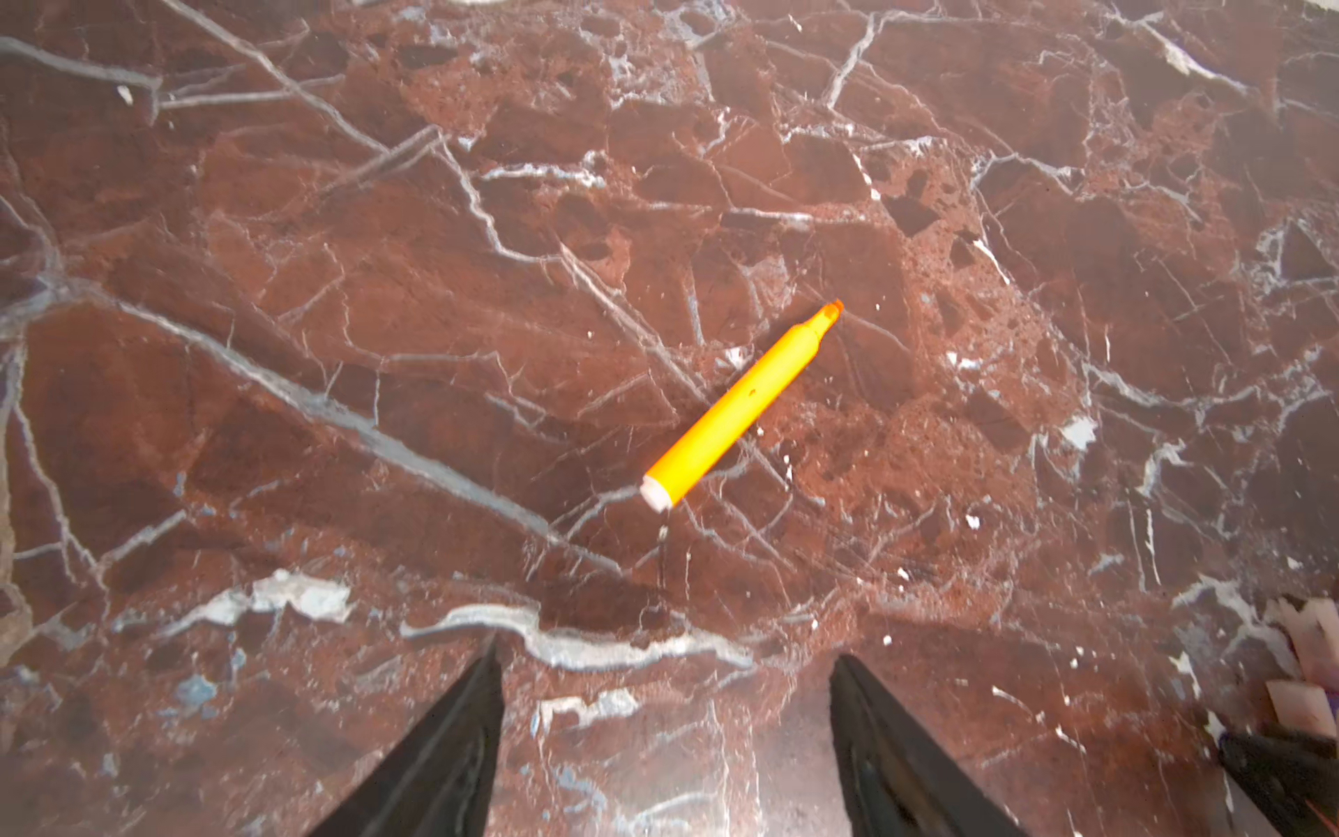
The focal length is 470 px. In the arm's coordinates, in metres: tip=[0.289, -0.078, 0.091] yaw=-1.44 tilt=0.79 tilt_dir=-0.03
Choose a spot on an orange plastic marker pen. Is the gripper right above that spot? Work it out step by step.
Orange plastic marker pen: at (778, 367)
Where the gripper would land: (626, 639)
Error right in the image ≈ 0.061 m
Error up in the image ≈ 0.099 m
Image right, in the arm's axes = (cos(yaw), sin(yaw)) = (cos(-1.44), sin(-1.44)) = (0.130, -0.991)
Image up, in the arm's axes = (-sin(yaw), cos(yaw)) = (0.991, 0.130)
Move = error right * image right + error up * image up = 0.061 * (0.130, -0.991) + 0.099 * (0.991, 0.130) = (0.106, -0.048) m
Target = tip + move = (0.289, -0.078) + (0.106, -0.048) = (0.395, -0.126) m
Distance to move = sqrt(0.106^2 + (-0.048)^2) = 0.116 m
Lined up (within 0.02 m)? 0.116 >= 0.02, so no
